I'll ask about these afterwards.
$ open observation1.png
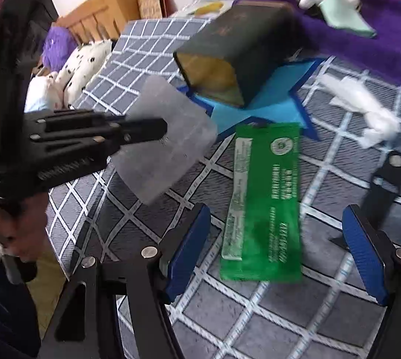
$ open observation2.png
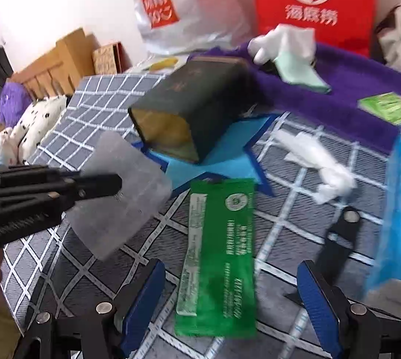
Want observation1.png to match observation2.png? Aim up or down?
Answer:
up
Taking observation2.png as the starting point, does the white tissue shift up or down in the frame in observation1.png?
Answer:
up
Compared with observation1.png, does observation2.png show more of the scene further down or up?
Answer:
up
